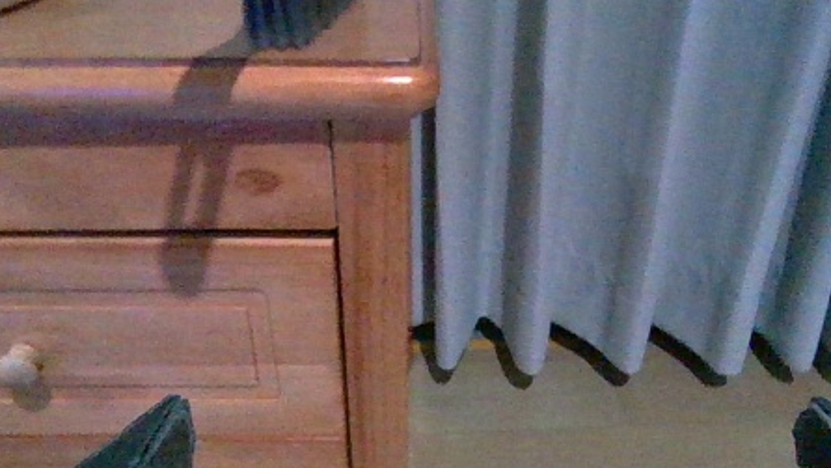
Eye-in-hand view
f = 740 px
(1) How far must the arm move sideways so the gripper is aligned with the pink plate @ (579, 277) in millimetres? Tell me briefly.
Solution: The camera can't see the pink plate from here.
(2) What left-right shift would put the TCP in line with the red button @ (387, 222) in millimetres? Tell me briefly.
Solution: I don't see any red button in this image.
